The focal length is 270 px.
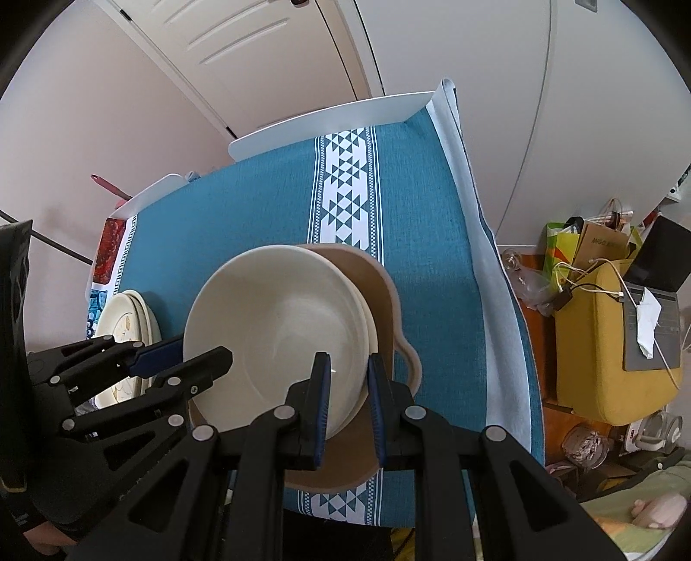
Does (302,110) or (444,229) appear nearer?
(444,229)

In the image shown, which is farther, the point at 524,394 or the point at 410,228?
the point at 410,228

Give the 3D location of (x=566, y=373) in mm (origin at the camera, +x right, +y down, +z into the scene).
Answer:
(681, 238, 600)

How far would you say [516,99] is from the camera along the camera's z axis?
321 millimetres

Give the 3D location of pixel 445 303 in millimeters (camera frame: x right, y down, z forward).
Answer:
(74, 4, 195)

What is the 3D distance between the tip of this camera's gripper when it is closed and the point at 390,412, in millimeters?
53

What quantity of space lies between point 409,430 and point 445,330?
0.428 ft

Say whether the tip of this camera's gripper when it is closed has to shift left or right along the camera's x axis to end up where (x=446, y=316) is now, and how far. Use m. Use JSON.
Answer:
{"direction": "right", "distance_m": 0.073}

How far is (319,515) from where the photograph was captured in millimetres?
168

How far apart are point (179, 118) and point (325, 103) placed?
2.522 ft

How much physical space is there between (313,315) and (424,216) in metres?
0.13

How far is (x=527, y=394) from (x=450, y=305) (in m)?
0.09

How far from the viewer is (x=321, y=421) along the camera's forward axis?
76 millimetres

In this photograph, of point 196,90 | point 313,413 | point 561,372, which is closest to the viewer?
point 313,413

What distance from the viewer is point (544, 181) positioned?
19.59 inches

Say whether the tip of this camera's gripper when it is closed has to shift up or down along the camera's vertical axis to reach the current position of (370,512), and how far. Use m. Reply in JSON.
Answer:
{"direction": "down", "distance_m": 0.131}

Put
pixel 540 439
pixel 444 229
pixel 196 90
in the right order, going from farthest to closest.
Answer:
pixel 196 90
pixel 444 229
pixel 540 439

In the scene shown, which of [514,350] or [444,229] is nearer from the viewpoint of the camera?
[514,350]

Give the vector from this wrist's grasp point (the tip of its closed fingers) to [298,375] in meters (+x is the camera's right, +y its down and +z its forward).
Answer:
(-0.030, 0.011, 0.026)

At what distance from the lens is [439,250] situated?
0.681 feet

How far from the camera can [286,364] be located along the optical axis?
15.9 centimetres

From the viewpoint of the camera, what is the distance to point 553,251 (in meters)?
0.66

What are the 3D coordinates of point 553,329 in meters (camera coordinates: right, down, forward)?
(0.745, 0.117, 0.759)

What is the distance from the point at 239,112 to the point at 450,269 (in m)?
1.55

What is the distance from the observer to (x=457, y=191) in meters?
0.21

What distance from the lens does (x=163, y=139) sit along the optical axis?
866 mm

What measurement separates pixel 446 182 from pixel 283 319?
0.18 meters
